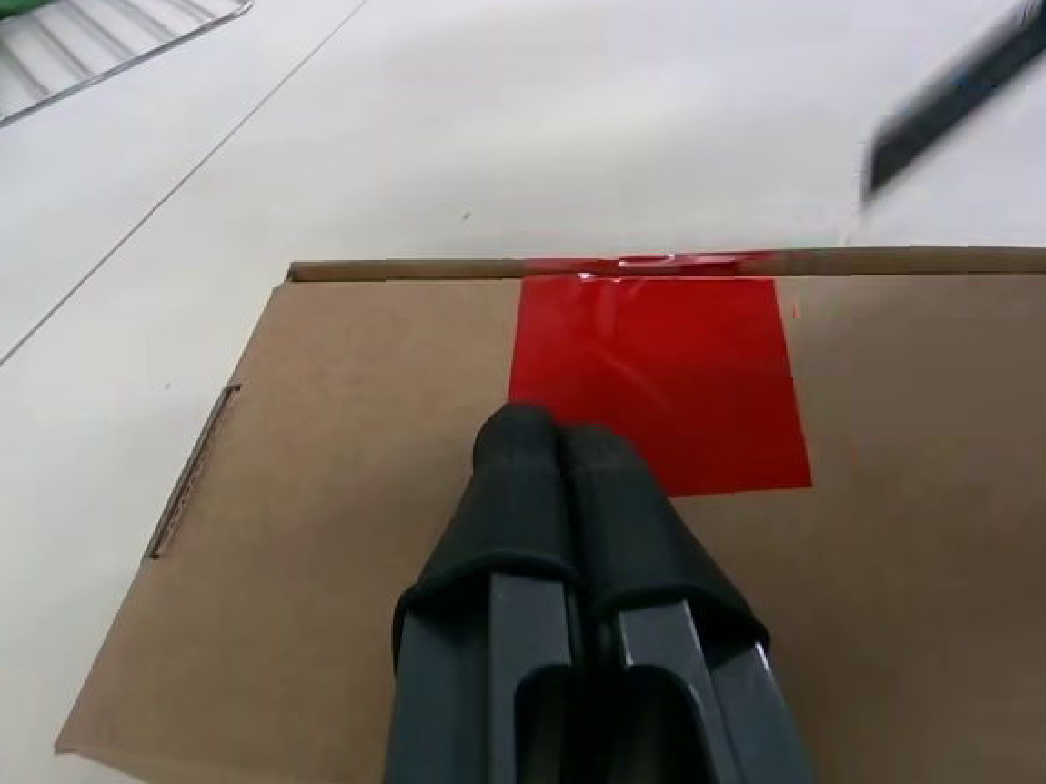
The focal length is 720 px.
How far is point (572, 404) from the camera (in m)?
0.115
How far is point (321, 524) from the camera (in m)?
0.106
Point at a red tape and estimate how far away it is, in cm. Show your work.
Pixel: (666, 379)
Edge pixels: (510, 384), (793, 387)
Span in the image = √((793 − 510)² + (387 − 384)²) = 283 px
Actual span ≈ 4.5 cm
Depth = focal length × actual span ÷ span in the image = 720 × 4.5 ÷ 283 = 11.4 cm
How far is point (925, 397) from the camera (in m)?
0.105
